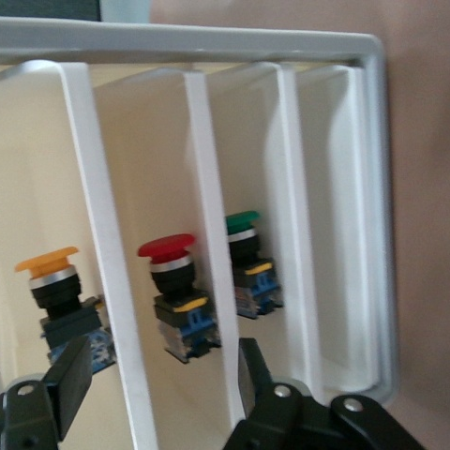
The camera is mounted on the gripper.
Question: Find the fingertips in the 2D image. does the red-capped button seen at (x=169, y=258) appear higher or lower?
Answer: higher

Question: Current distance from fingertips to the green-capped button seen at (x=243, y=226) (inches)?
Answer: 5.4

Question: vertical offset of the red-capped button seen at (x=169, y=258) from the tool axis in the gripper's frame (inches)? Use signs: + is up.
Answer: 1.5

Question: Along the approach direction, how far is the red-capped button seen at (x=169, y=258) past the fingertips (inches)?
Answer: 2.8

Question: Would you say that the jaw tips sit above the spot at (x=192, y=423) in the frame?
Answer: yes

